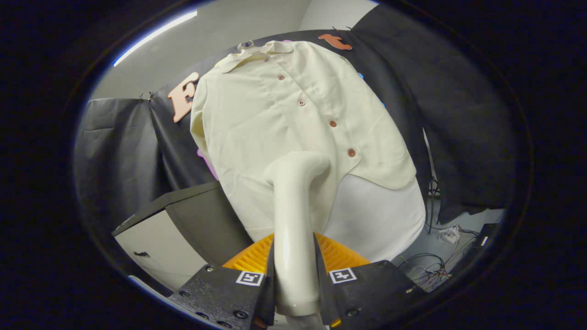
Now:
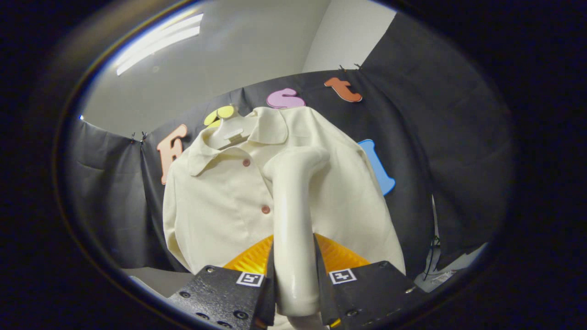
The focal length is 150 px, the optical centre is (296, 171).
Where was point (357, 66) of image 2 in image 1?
[349, 28]
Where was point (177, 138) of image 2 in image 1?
[189, 83]
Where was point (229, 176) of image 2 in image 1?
[253, 70]
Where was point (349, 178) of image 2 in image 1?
[336, 70]
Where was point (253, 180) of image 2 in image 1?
[271, 70]
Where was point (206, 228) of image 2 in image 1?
[233, 100]
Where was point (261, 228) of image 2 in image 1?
[277, 92]
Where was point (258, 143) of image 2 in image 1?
[273, 55]
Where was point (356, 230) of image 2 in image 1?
[345, 95]
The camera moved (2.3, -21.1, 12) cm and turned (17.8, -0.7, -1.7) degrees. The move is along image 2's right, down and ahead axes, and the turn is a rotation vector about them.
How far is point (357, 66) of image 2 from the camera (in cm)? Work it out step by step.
In image 1: (349, 28)
Lens distortion: too large to triangulate
Estimated depth ~ 91.5 cm
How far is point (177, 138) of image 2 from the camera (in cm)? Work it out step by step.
In image 1: (189, 83)
Lens distortion: too large to triangulate
Estimated depth ~ 64.1 cm
